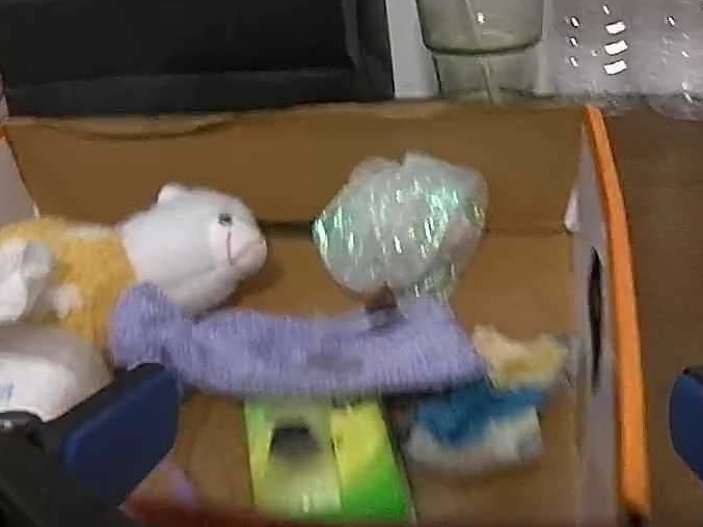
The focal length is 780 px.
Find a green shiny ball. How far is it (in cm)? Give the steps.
Location: (405, 226)
Edge pixels: (360, 296), (436, 157)
Apparent size = √((436 - 360)² + (296 - 157)²) = 158 px
True size ≈ 6.9 cm
Distance from the camera = focal length × true size / apparent size = 780 × 6.9 / 158 = 34.1 cm
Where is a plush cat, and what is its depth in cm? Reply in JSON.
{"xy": [187, 242], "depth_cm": 32.4}
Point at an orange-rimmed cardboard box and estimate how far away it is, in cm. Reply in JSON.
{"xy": [618, 231], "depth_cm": 25.9}
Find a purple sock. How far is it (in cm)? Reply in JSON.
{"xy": [312, 351], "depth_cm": 27.8}
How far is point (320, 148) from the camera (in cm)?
37.7
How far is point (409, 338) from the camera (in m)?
0.28
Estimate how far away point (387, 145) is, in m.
0.37
